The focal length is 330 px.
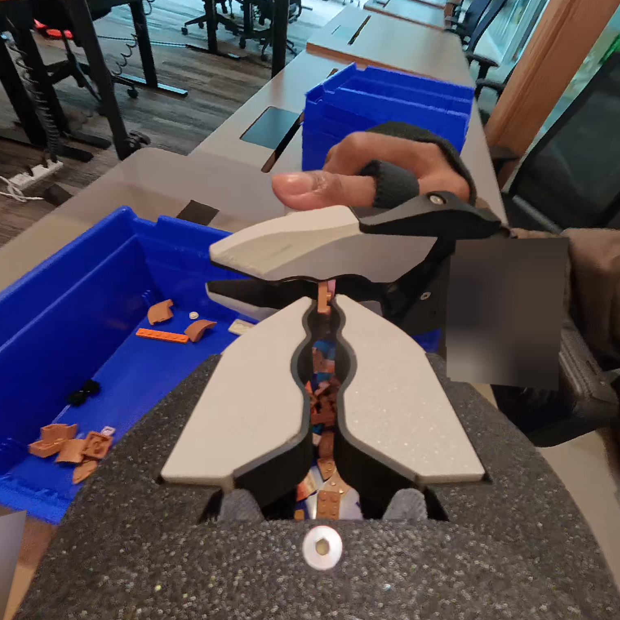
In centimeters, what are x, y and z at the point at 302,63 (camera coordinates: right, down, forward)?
(-2.3, -95.4, 132.9)

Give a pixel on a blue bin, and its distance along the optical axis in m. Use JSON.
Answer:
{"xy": [40, 314], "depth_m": 0.244}

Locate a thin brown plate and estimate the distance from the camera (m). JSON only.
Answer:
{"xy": [322, 304], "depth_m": 0.131}

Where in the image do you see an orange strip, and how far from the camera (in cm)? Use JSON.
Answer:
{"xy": [163, 335], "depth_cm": 32.3}

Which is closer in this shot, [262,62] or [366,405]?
[366,405]

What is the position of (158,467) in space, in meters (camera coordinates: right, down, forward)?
(-0.030, 0.031, 0.065)

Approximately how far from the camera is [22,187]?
5.580 ft

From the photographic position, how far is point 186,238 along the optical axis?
11.56 inches

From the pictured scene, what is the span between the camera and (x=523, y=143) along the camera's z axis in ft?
4.72

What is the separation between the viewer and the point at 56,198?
1.74m

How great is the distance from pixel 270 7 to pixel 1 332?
4.54 metres

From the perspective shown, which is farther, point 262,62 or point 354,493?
point 262,62

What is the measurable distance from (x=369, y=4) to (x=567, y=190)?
114.89 inches

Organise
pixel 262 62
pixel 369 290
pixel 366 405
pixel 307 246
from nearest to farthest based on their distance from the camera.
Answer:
pixel 366 405 → pixel 307 246 → pixel 369 290 → pixel 262 62

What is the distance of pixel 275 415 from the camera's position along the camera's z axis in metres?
0.08

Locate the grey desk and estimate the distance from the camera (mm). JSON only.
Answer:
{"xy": [171, 178], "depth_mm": 562}

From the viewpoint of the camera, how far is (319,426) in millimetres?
268

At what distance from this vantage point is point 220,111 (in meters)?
2.74

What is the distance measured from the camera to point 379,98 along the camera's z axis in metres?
0.62

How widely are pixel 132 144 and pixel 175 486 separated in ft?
2.24

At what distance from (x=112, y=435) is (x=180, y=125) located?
275.7cm
